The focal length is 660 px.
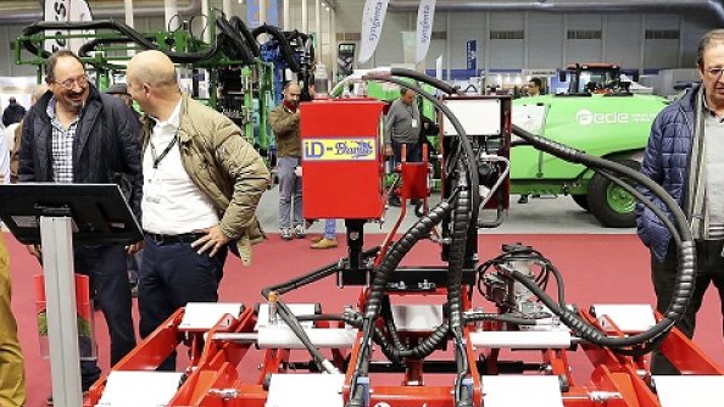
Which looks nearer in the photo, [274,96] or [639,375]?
[639,375]

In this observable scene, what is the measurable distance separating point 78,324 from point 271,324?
2.20 feet

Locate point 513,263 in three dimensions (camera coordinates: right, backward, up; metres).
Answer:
(0.57, -2.48, -0.22)

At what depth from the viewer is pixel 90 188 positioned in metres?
1.79

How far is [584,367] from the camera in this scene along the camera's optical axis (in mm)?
3642

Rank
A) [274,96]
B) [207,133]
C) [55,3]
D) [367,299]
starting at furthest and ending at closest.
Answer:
[274,96], [55,3], [207,133], [367,299]

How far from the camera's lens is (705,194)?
8.14 ft

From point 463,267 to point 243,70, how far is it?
18.8 ft

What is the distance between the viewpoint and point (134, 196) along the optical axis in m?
3.02

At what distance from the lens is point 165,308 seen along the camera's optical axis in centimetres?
296

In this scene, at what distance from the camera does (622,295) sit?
192 inches

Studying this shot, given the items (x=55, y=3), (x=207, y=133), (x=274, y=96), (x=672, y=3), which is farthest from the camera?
(x=672, y=3)

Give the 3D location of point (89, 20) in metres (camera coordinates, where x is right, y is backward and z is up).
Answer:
(-1.81, -4.37, 1.22)

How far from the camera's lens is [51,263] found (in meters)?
2.05

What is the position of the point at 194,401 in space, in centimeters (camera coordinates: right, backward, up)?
(-46, -183, -54)

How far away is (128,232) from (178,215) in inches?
31.9

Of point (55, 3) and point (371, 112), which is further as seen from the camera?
point (55, 3)

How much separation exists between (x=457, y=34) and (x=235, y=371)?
22.3 m

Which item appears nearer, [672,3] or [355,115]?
[355,115]

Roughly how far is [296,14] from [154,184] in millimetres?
19479

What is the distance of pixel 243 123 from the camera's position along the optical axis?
24.1 feet

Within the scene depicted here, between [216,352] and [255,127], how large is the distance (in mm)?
5803

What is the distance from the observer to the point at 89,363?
286cm
